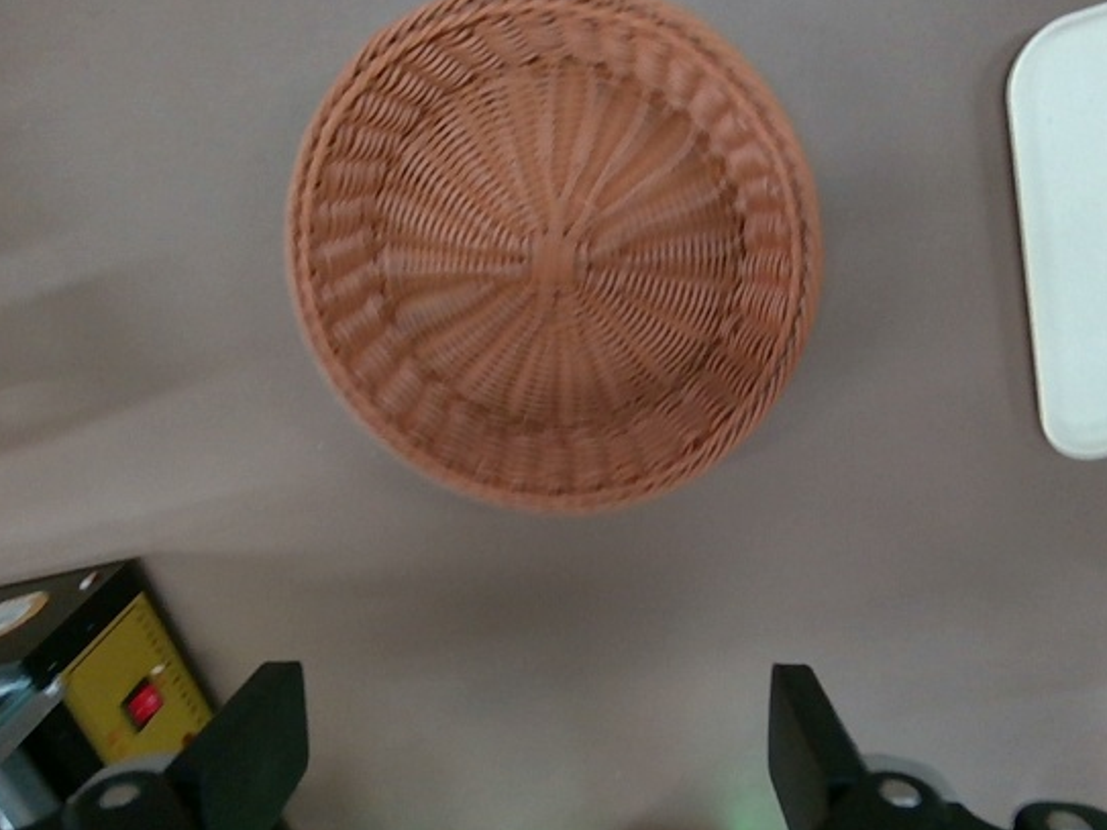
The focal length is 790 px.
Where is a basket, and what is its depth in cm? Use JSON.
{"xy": [553, 237], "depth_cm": 46.9}
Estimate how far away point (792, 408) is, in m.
0.517
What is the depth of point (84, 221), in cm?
49.0
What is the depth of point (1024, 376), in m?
0.502
